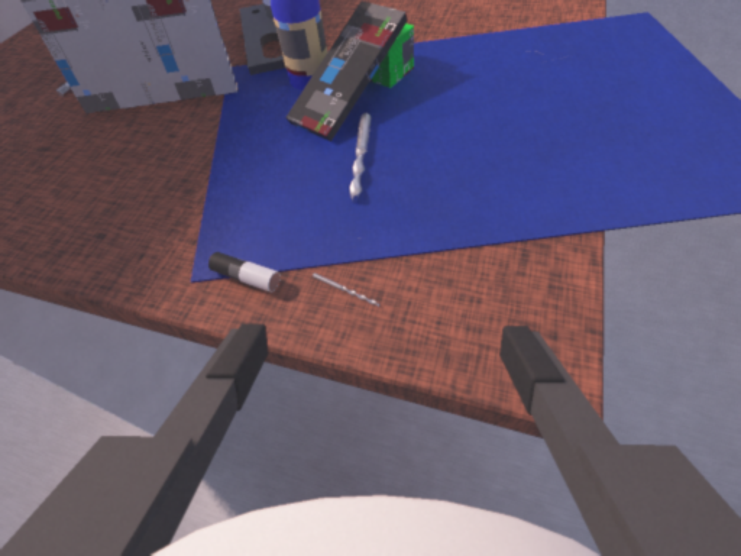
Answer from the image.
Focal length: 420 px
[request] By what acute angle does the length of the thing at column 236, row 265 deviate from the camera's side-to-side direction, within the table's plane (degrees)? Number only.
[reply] 24
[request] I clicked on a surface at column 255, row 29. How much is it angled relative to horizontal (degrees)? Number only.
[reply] 1
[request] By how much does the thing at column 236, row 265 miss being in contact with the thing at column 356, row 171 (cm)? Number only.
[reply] 8.4
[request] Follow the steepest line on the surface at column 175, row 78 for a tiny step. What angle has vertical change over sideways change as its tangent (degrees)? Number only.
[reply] 79
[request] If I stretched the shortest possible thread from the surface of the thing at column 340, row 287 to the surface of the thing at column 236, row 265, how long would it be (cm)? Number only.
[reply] 2.2
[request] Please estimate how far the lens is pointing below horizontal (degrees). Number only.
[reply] 55
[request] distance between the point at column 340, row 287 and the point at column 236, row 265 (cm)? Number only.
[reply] 7.2
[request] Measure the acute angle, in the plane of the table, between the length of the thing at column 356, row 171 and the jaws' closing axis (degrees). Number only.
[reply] 87
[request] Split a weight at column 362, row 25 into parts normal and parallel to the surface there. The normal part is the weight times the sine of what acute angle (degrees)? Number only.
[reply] 67
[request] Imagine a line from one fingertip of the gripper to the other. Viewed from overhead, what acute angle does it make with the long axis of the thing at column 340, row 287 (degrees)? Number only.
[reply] 29
